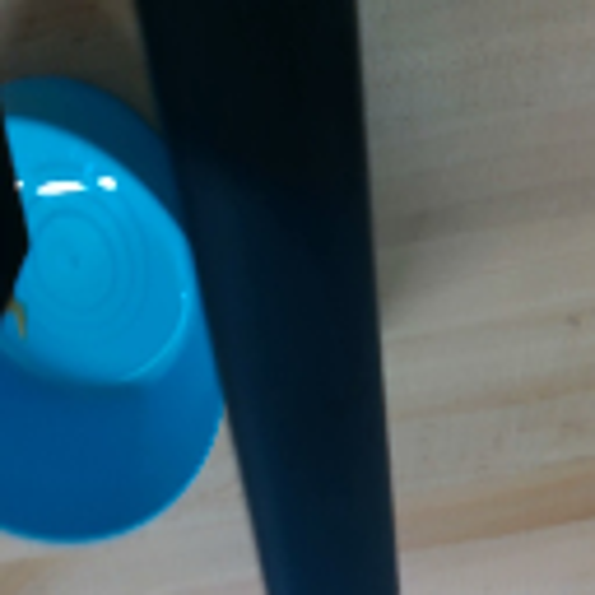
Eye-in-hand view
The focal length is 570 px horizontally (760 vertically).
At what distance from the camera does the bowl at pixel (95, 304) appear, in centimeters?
I'd say 21.7 cm.
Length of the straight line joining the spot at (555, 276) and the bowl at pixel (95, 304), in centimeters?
I get 18.0 cm.
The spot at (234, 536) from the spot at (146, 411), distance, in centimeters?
Approximately 8.8 cm.
